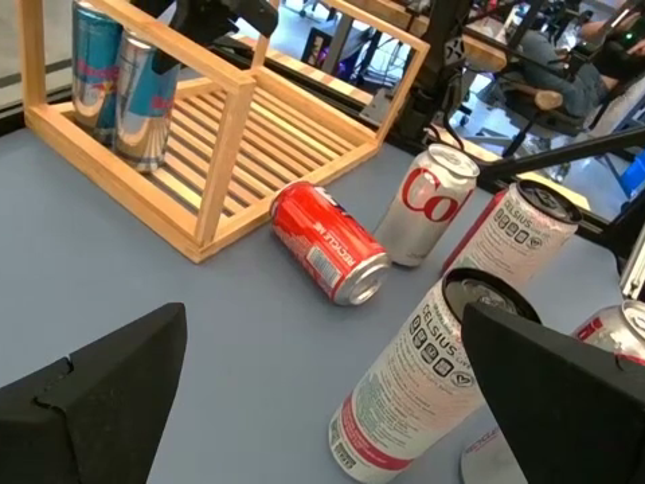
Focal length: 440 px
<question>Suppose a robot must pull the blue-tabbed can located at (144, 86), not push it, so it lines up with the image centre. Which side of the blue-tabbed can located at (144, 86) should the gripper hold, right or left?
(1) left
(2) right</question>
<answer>(2)</answer>
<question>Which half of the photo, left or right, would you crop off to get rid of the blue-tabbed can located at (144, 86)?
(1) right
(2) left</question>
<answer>(2)</answer>
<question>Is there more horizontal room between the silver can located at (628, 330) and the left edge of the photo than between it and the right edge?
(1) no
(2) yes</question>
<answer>(2)</answer>
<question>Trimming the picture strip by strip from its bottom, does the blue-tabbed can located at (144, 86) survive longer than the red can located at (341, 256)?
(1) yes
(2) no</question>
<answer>(1)</answer>
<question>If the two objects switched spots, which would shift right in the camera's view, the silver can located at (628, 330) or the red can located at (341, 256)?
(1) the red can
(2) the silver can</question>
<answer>(1)</answer>
